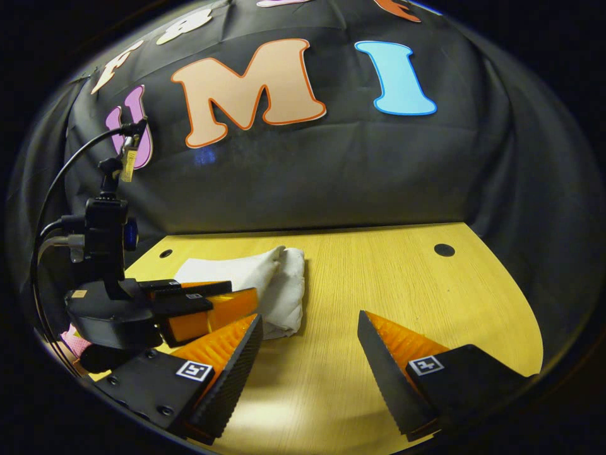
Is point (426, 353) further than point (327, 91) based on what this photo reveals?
No

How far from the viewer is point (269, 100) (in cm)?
37.5

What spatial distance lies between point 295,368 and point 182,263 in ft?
1.547

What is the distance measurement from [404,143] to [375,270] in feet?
1.099

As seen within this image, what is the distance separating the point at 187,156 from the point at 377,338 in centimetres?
60.1

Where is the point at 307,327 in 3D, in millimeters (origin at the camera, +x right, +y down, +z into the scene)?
(6, 188, 300)

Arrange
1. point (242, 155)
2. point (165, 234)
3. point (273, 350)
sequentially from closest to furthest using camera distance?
point (273, 350) < point (242, 155) < point (165, 234)

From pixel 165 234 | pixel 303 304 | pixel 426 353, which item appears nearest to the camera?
pixel 426 353

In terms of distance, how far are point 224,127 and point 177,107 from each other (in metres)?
0.185

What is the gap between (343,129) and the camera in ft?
1.300

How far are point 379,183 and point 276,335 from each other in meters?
0.418

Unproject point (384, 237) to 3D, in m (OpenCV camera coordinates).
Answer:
(0.219, 0.031, 0.518)

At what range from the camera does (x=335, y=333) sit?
282mm

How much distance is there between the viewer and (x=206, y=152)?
1.509 feet

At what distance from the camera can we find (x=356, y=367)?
0.709 ft

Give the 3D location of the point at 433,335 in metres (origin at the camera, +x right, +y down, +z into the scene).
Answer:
(0.210, 0.195, 0.231)

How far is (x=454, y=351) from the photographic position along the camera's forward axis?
63mm

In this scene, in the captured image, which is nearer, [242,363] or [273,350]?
[242,363]

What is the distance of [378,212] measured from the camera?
19.33 inches

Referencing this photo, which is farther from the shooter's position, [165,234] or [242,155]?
[165,234]

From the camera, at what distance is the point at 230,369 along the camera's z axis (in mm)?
73

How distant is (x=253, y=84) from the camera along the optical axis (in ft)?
1.153

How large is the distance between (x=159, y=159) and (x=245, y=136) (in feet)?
1.004
